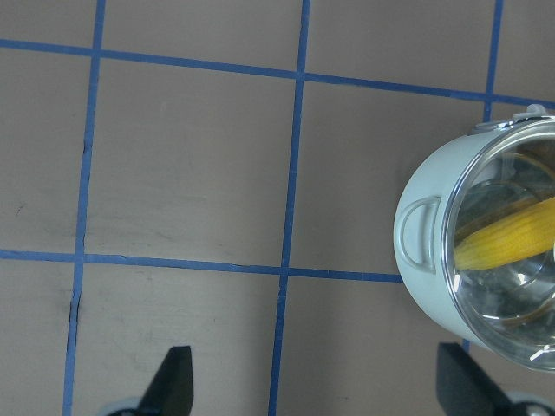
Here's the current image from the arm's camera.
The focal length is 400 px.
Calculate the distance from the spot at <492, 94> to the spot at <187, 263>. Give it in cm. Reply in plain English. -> A straight line from the spot at <492, 94> to the spot at <187, 263> would be 44cm long.
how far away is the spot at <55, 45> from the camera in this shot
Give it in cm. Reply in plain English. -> Judging by eye, the spot at <55, 45> is 46cm from the camera.
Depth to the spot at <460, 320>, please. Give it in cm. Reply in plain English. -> The spot at <460, 320> has a depth from the camera of 37cm.
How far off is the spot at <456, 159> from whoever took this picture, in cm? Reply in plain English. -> The distance from the camera to the spot at <456, 159> is 39cm.
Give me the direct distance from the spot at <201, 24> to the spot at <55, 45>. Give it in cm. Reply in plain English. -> From the spot at <201, 24> to the spot at <55, 45> it is 17cm.
